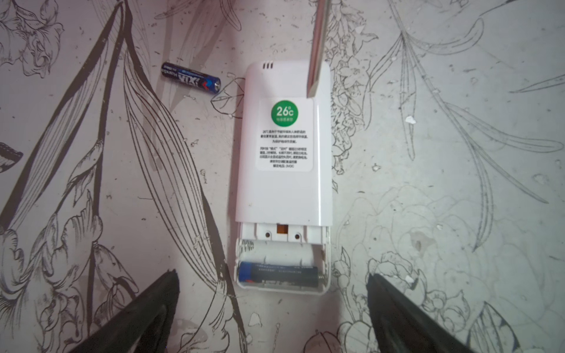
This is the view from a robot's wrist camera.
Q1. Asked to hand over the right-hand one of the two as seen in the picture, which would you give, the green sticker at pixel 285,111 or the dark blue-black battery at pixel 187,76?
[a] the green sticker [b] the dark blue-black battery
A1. a

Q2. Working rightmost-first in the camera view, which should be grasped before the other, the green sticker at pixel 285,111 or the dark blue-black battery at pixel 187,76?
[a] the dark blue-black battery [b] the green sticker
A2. b

